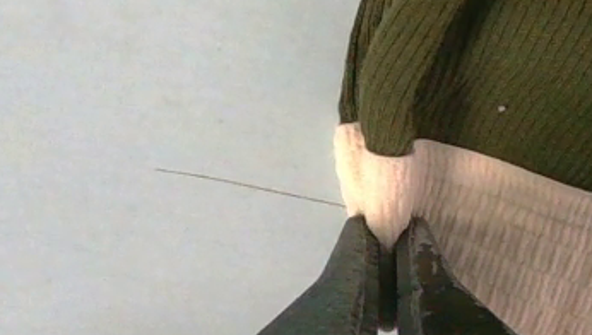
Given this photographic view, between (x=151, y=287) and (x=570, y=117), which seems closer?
(x=570, y=117)

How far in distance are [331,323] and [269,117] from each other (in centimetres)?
6.0

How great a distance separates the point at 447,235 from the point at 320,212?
27mm

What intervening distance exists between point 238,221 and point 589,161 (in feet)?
0.229

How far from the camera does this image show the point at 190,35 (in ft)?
0.450

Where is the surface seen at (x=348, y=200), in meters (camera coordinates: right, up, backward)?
(0.010, -0.006, -0.137)

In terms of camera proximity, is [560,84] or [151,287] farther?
[151,287]

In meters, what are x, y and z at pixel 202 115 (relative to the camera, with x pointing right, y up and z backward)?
(-0.017, 0.010, -0.143)

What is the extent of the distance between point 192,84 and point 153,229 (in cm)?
3.2

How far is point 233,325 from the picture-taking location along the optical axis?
0.162 meters

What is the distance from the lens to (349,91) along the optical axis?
0.435ft

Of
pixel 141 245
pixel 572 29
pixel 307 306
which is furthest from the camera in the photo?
pixel 141 245

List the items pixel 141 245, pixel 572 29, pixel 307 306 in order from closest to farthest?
pixel 307 306 → pixel 572 29 → pixel 141 245

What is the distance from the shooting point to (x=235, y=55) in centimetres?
13.8

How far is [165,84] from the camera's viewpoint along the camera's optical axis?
141 millimetres

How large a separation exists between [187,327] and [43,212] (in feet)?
0.124

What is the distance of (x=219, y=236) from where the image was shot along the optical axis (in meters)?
0.154

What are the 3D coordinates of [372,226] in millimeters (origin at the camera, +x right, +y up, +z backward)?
(14, -11, -133)

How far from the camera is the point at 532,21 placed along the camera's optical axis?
12.3 cm

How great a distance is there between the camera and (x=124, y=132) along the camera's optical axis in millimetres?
145

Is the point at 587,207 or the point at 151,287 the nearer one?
the point at 587,207

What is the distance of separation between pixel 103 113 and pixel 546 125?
3.24 inches

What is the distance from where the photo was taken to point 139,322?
0.532ft
